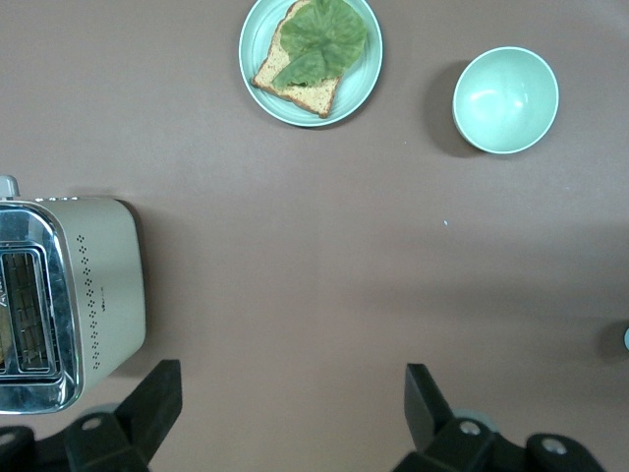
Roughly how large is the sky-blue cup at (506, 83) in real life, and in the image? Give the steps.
Real size ≈ 13.5 cm
Edge pixels: (506, 46), (506, 152)
Size in the image = 152 − 46 = 106 px
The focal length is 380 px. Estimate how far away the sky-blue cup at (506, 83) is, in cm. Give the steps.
Depth = focal length × real size / size in the image = 380 × 13.5 / 106 = 48.4 cm
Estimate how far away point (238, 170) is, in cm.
56.8
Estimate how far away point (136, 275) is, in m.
0.561
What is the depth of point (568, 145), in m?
0.541
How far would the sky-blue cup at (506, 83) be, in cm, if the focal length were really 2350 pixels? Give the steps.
Depth = focal length × real size / size in the image = 2350 × 13.5 / 106 = 299.3 cm
